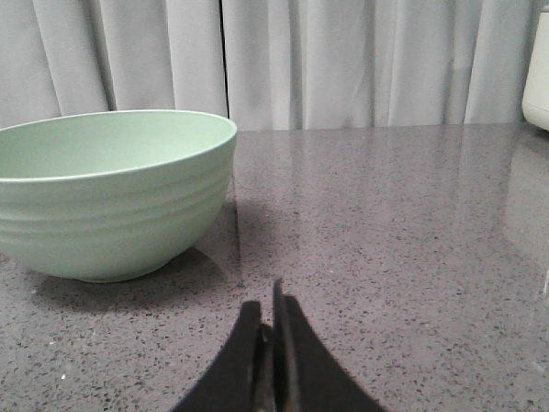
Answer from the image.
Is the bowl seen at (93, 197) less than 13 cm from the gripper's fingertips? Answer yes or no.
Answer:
No.
